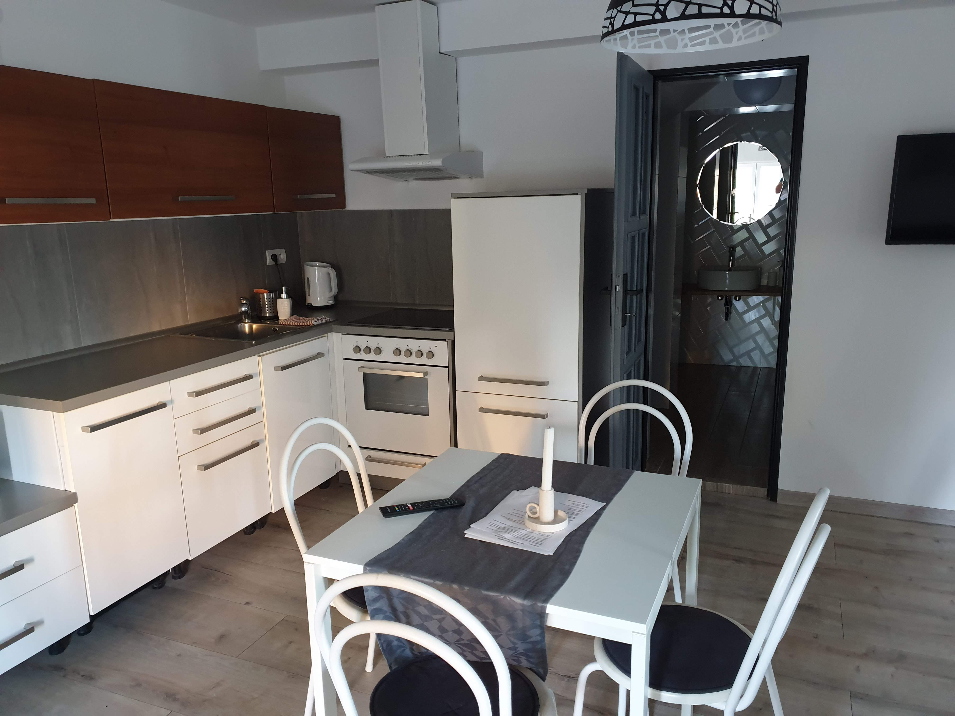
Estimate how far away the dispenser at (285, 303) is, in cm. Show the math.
Endpoints: (283, 286), (285, 319)
Physical span ~ 18.0 cm
Apparent span = sqrt((285 - 283)**2 + (319 - 286)**2) = 33 px
Focal length ~ 720 px
Depth = focal length * physical span / apparent span = 720 * 18.0 / 33 = 392.7 cm
